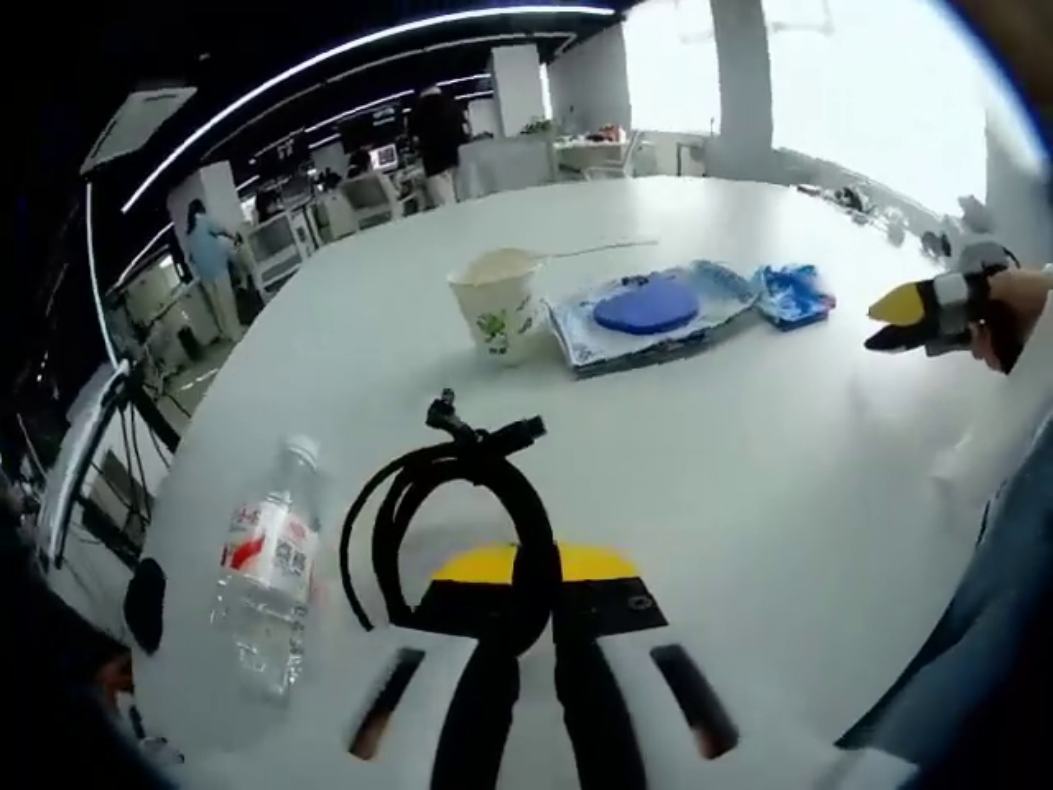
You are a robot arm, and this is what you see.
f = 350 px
**Question:** open gripper how much for the paper cup in mm? No need to be exact. Return JSON.
**Answer:** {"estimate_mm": 60}

**Question:** camera to the paper cup distance pls
[mm] No need to be exact. Return JSON.
**Answer:** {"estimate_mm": 238}

